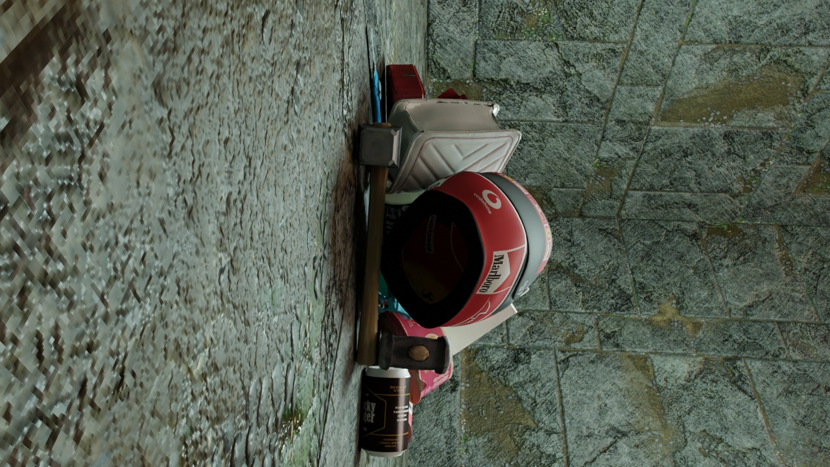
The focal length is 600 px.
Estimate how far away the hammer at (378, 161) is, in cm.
79.0
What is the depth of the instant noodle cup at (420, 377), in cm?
108.7
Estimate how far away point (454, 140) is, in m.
0.857
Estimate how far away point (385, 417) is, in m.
0.883
